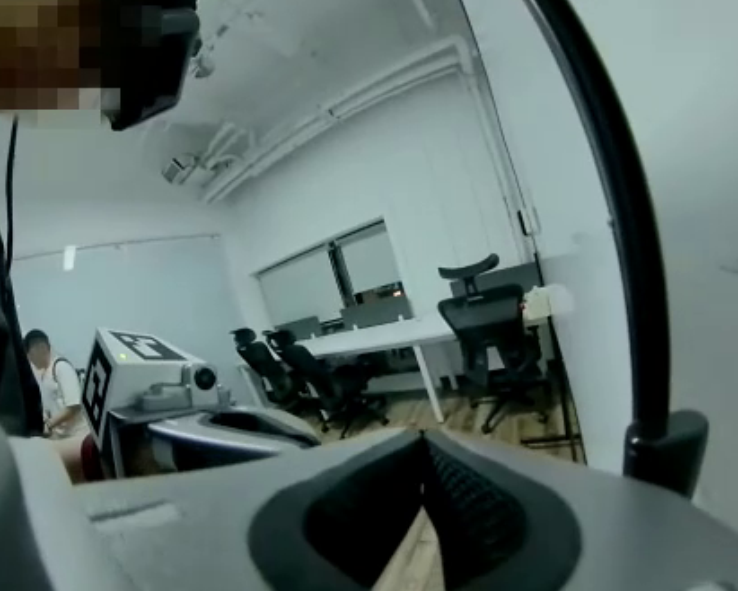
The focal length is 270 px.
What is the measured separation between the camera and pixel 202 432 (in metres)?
0.15

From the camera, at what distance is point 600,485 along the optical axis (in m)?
0.05

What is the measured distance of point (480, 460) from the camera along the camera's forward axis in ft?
0.24

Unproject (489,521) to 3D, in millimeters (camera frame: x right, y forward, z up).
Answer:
(33, 62, -69)

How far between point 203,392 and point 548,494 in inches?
9.29

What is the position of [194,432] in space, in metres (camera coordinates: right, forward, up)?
(-0.107, 0.145, -0.080)

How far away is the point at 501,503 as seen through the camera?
0.191 ft

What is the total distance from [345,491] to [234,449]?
93 mm

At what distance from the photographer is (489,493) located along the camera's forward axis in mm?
63

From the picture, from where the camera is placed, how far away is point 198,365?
0.21 meters

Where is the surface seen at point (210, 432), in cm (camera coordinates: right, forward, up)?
(-9.6, 14.7, -8.0)

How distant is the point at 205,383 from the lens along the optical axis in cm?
20.9

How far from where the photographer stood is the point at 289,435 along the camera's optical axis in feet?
0.49

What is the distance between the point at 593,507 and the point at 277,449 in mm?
136

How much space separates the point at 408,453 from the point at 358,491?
0.081ft

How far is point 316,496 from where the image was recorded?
0.209ft
